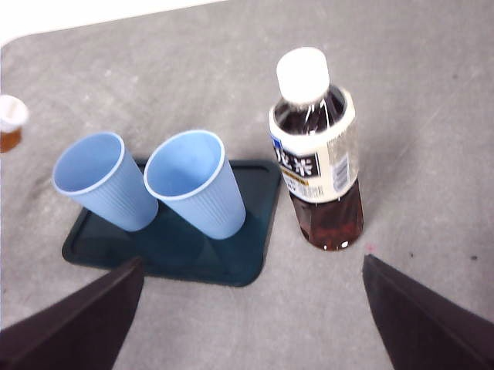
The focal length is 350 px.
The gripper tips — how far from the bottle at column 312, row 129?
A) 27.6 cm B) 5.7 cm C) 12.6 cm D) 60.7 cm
C
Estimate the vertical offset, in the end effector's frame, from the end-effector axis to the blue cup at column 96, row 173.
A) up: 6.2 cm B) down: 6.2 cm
B
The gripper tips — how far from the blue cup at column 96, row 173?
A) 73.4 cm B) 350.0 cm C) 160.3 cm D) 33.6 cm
D
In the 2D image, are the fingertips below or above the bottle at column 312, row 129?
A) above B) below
B
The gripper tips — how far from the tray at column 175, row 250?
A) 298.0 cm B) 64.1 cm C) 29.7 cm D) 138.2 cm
C
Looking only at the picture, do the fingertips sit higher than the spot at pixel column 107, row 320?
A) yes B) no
A
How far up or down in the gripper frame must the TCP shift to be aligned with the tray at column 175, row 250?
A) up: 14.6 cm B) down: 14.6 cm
B
